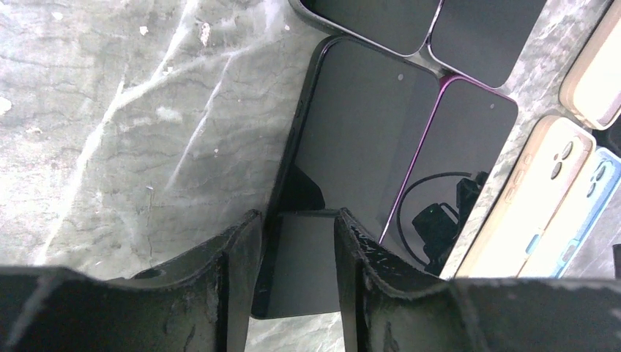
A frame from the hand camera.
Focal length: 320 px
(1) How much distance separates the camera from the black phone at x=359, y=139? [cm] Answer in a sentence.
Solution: It's about 15.4 centimeters away.
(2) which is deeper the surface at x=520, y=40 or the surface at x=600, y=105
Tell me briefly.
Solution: Looks like the surface at x=600, y=105.
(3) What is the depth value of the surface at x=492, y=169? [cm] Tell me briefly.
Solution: 21.0 centimeters or so.
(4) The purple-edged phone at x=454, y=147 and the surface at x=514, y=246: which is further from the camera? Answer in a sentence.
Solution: That would be the surface at x=514, y=246.
